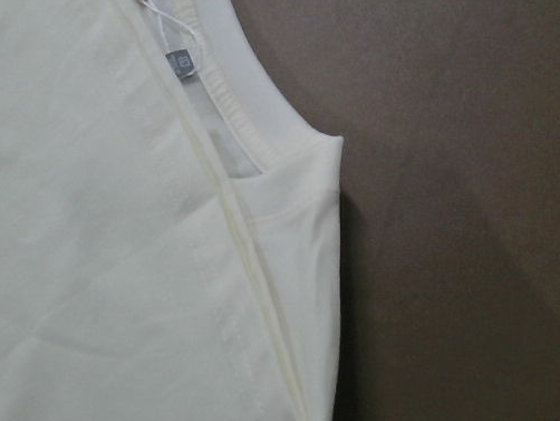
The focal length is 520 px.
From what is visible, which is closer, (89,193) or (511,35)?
(511,35)

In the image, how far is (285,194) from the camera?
0.218 meters

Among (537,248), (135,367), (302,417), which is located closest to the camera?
(302,417)

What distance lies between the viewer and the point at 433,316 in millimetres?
205

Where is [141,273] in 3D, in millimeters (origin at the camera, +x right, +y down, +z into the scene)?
(-63, 29, 234)

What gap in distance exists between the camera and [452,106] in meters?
0.217

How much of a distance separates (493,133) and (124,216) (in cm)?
16.5

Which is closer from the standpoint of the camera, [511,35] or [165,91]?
[511,35]

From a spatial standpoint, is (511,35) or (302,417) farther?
(511,35)

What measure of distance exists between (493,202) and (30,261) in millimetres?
212

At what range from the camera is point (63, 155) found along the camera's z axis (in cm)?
25.2

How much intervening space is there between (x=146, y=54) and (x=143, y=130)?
3.8 centimetres

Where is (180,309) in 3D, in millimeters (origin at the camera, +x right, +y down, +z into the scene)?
(-44, 44, 227)

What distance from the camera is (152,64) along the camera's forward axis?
24.9 cm

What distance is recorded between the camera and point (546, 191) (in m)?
0.204

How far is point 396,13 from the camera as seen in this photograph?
22.9 cm

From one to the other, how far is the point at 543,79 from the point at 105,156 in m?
0.196

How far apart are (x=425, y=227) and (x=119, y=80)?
159 mm

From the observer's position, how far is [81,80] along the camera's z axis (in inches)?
10.04

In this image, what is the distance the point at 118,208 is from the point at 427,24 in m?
0.161

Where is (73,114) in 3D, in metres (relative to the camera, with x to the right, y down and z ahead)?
(-0.102, -0.047, 0.254)

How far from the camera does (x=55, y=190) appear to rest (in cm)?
25.0

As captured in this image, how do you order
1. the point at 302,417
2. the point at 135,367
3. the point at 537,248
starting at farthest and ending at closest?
the point at 135,367 → the point at 537,248 → the point at 302,417
